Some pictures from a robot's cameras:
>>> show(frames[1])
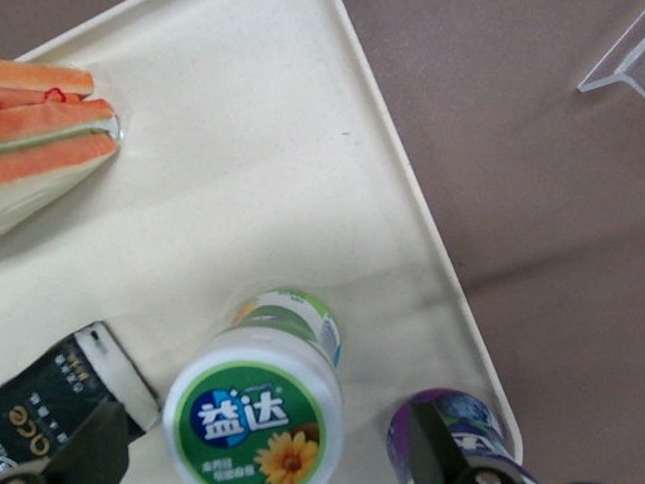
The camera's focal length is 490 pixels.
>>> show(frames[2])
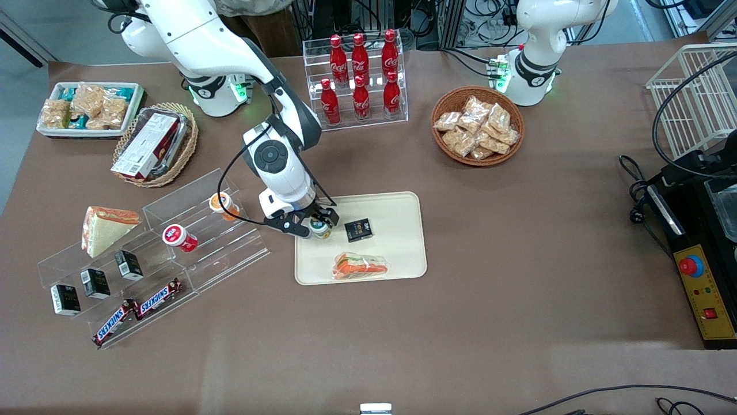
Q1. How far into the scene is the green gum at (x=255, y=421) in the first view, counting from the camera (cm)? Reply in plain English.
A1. It's about 14.1 cm away.

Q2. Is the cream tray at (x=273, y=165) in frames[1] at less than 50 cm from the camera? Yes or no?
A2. Yes.

